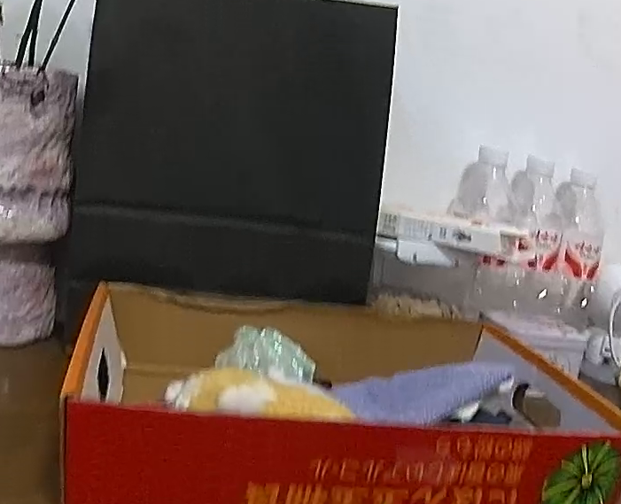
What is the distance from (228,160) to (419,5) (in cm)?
29.6

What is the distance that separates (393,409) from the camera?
38.8cm

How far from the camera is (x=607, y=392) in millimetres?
671

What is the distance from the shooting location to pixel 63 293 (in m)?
0.566

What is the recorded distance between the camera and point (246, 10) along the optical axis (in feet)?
1.734

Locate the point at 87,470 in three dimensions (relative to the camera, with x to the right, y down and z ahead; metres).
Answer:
(-0.102, 0.101, 0.281)

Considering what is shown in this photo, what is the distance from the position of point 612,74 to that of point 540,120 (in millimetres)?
129

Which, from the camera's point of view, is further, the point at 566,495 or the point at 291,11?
the point at 291,11

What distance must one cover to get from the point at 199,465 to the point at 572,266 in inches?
21.42

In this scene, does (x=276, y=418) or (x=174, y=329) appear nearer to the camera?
(x=276, y=418)

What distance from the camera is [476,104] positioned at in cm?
70.2

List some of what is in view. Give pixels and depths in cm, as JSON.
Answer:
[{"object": "yellow plush toy", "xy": [256, 395], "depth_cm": 32.6}, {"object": "red cardboard box", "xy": [345, 475], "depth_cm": 30.9}, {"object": "purple cloth", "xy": [424, 386], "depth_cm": 40.0}, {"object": "black paper bag", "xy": [238, 147], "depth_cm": 54.2}]

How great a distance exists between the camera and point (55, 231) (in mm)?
520

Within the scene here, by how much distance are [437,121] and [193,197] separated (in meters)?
0.297

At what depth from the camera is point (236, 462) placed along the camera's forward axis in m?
0.295

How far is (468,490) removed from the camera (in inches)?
12.89

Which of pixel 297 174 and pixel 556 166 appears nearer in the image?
pixel 297 174

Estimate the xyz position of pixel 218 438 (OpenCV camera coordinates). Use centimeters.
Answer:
(-4.1, 8.4, 29.0)
